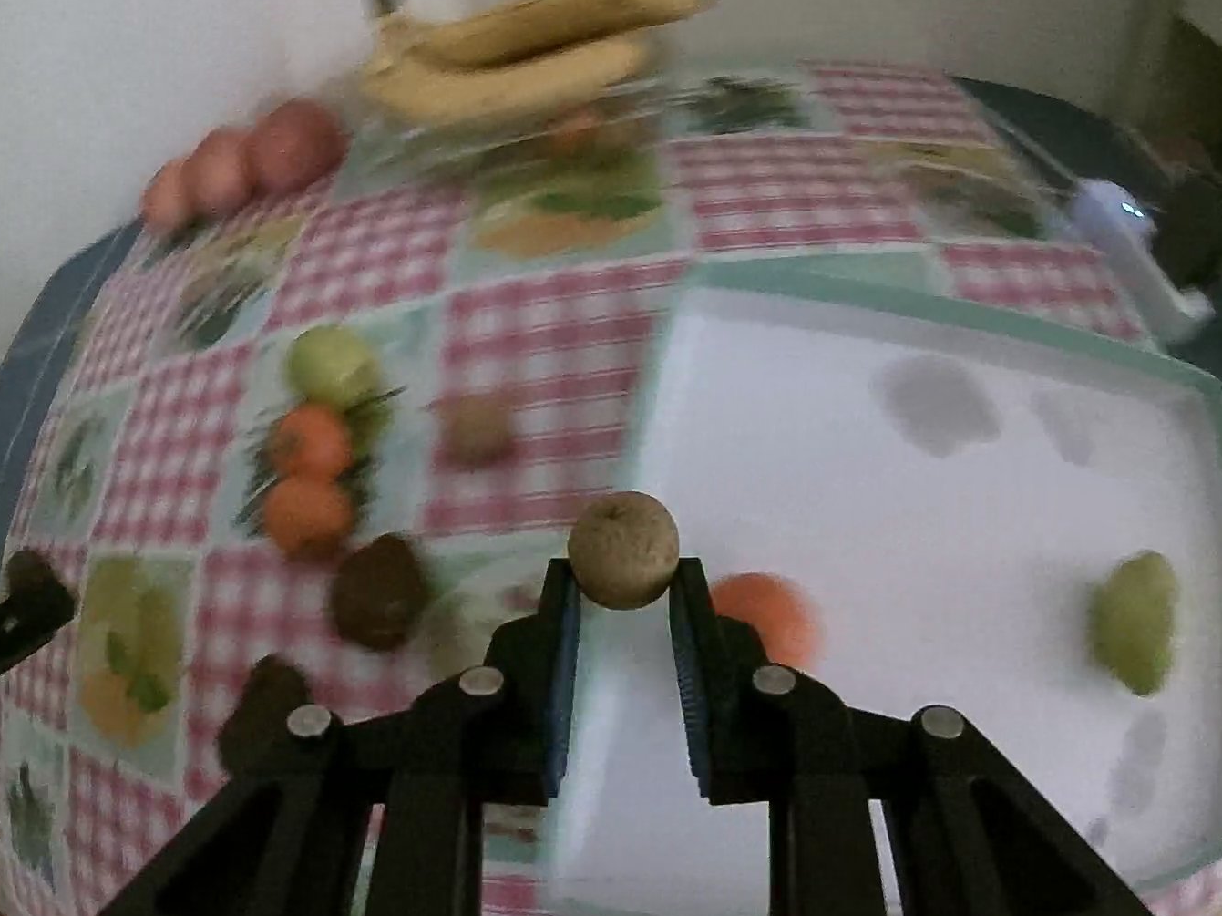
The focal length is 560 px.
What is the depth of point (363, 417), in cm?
23.9
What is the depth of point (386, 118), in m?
0.273
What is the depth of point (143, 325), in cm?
30.7
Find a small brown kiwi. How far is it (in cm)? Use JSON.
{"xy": [622, 548], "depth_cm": 11.2}
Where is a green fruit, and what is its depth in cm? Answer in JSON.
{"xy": [329, 363], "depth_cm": 21.4}
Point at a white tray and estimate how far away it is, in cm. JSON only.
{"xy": [947, 469], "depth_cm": 19.0}
